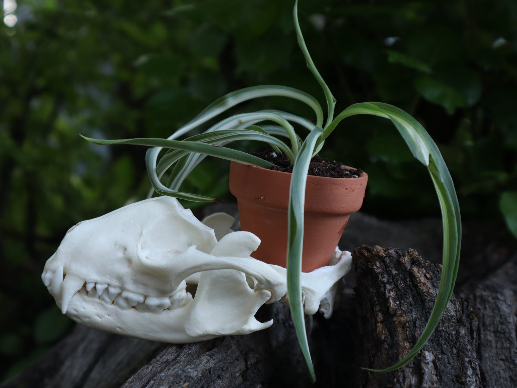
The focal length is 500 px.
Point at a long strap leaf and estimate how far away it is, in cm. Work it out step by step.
Pixel: (445, 201)
Edges: (399, 108), (438, 324)
Size in pixels = √((438 − 399)² + (324 − 108)²) = 219 px
True size ≈ 7.7 cm
Distance from the camera = focal length × true size / size in pixels = 500 × 7.7 / 219 = 17.6 cm
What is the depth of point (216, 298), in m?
0.203
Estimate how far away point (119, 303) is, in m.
0.205
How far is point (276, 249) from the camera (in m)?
0.225
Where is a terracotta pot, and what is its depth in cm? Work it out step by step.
Pixel: (274, 206)
Edges: (231, 193), (347, 221)
Size in pixels = √((347 − 231)² + (221 − 193)²) = 119 px
True size ≈ 5.2 cm
Distance from the camera = focal length × true size / size in pixels = 500 × 5.2 / 119 = 21.8 cm
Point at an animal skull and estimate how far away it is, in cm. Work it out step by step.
Pixel: (161, 266)
Edges: (45, 266), (335, 287)
Size in pixels = √((335 − 45)² + (287 − 266)²) = 291 px
True size ≈ 12.0 cm
Distance from the camera = focal length × true size / size in pixels = 500 × 12.0 / 291 = 20.6 cm
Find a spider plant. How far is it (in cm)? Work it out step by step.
Pixel: (301, 160)
Edges: (84, 137), (460, 246)
Size in pixels = √((460 − 84)² + (246 − 137)²) = 391 px
True size ≈ 15.4 cm
Distance from the camera = focal length × true size / size in pixels = 500 × 15.4 / 391 = 19.7 cm
